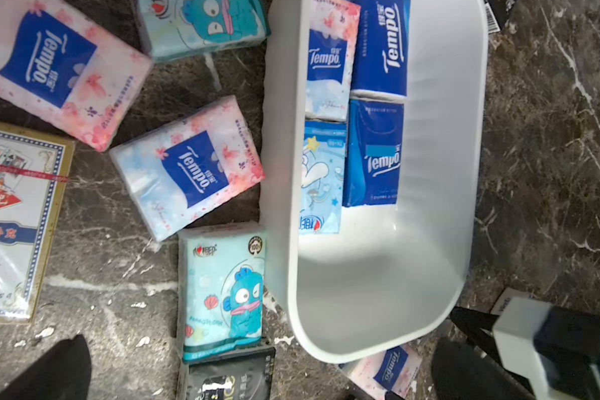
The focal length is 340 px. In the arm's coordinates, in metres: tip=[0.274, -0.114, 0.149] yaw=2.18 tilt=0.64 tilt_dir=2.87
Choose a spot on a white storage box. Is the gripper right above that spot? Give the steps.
White storage box: pixel (467, 164)
Going straight down, the gripper lands at: (160, 237)
Offset right in the image: about 0.214 m
Offset up in the image: about 0.038 m
Image right, in the arm's axes = (cos(yaw), sin(yaw)) = (cos(2.18), sin(2.18)) = (-0.572, 0.820)
Image up, in the arm's axes = (-sin(yaw), cos(yaw)) = (-0.820, -0.572)
Move = offset right * image right + offset up * image up = 0.214 * (-0.572, 0.820) + 0.038 * (-0.820, -0.572) = (-0.154, 0.154) m
Goal = tip + move = (0.274, -0.114) + (-0.154, 0.154) = (0.120, 0.040) m
Distance to move = sqrt((-0.154)^2 + 0.154^2) = 0.218 m
Lined up (within 0.02 m)? 0.218 >= 0.02, so no
